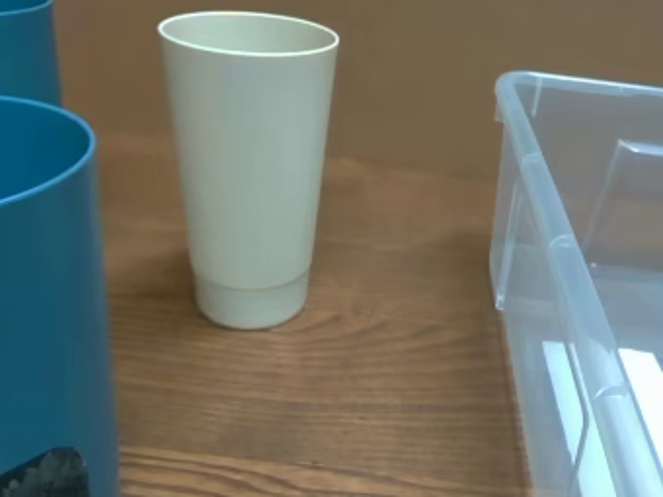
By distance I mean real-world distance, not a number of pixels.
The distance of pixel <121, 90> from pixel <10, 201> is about 49.6cm.
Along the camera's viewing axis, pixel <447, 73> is 56.7cm out.
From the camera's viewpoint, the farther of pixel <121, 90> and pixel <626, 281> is pixel <121, 90>.
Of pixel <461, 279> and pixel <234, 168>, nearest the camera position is pixel <234, 168>.
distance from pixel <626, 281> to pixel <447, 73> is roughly 24.7cm
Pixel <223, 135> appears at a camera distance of 31.4cm.
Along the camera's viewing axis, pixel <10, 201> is 16.5cm out.
